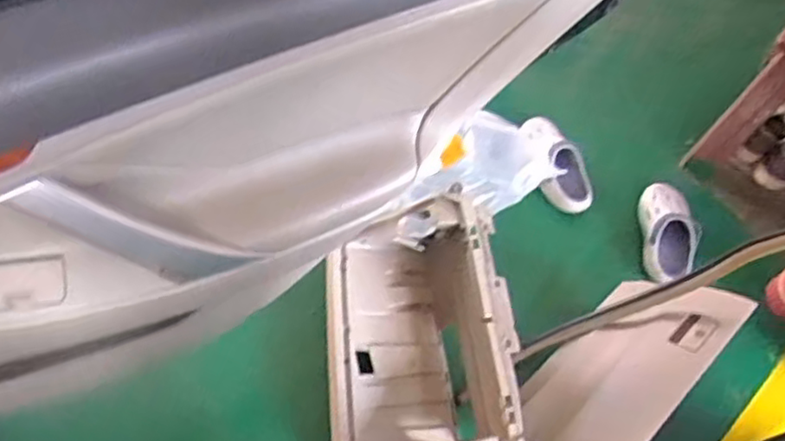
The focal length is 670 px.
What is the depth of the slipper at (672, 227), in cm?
163.1
